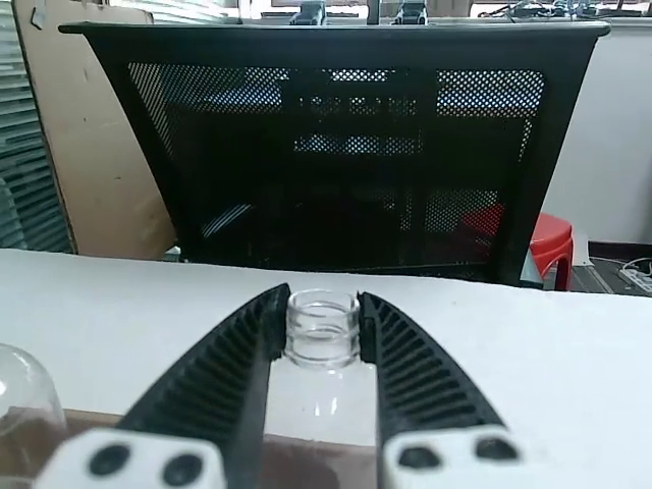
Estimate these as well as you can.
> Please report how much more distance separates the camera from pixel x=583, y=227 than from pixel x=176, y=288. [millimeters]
1642
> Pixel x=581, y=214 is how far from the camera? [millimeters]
2020
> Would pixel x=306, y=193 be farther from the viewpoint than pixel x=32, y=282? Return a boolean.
True
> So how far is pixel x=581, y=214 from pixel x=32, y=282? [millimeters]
2111
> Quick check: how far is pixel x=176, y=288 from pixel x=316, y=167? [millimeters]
265
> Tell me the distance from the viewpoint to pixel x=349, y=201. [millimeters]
610
